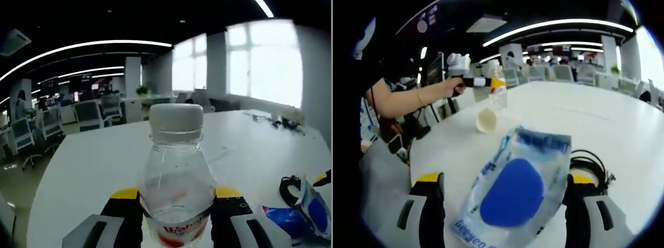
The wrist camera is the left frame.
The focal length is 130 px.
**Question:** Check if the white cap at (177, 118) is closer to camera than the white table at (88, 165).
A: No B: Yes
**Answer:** B

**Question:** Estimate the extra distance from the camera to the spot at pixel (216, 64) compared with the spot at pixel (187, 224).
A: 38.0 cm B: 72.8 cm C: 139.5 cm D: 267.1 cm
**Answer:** D

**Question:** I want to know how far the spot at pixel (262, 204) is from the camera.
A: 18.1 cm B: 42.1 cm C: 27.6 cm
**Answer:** A

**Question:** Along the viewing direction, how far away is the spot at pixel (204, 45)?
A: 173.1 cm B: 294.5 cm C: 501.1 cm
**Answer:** B

